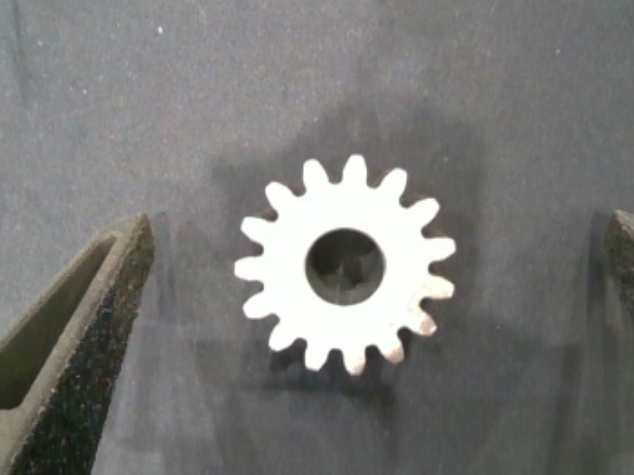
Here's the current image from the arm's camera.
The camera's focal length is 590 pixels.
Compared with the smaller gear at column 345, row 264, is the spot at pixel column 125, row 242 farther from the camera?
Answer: no
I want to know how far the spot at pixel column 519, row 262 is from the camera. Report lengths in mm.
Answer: 135
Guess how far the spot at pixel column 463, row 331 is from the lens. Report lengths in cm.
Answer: 13.7
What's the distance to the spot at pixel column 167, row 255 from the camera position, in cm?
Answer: 13.9
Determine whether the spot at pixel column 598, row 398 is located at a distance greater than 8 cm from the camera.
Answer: yes
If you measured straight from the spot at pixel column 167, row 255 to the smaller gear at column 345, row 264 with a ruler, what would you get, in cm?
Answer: 4.2
